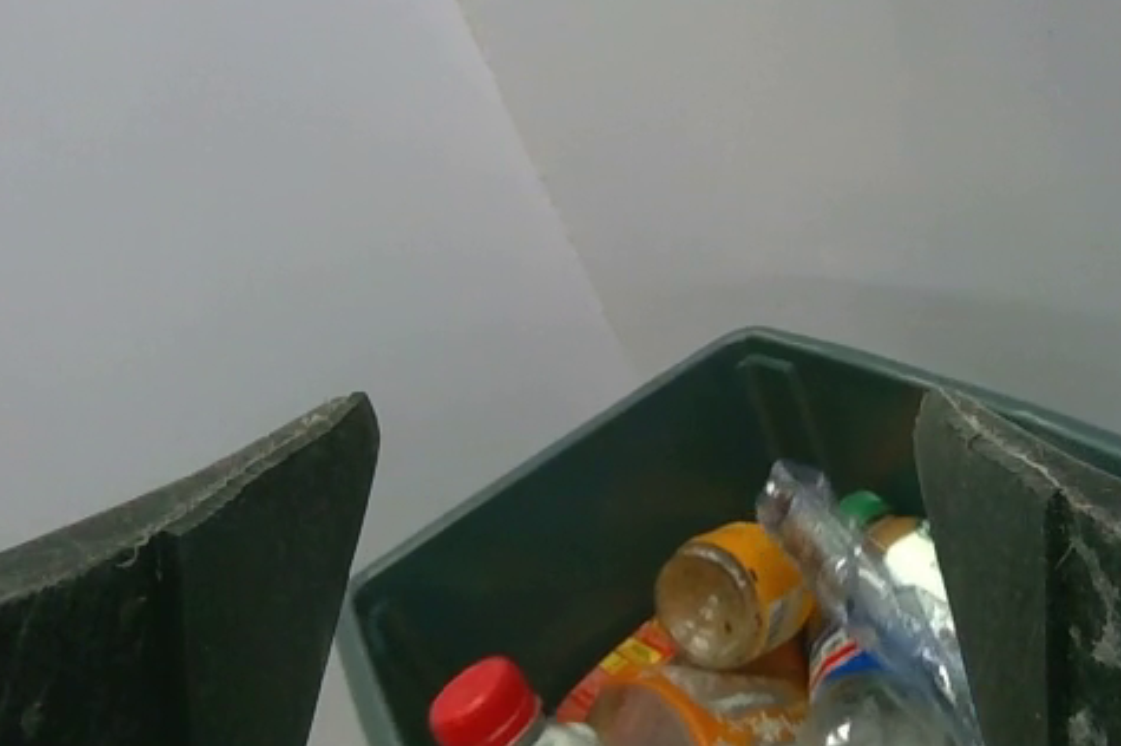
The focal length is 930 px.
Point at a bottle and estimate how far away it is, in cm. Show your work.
Position in the image: (730, 596)
Endpoints: (697, 536), (761, 655)
Span in pixels = √((761 − 697)² + (655 − 536)²) = 135 px
Actual span ≈ 6.3 cm
Distance = focal length × actual span / span in pixels = 930 × 6.3 / 135 = 43.4 cm
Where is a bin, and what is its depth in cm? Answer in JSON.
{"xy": [536, 572], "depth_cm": 47.7}
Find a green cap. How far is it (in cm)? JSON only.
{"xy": [876, 506], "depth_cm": 47.0}
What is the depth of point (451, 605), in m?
0.454
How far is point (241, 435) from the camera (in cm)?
59.9
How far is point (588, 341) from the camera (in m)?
0.758
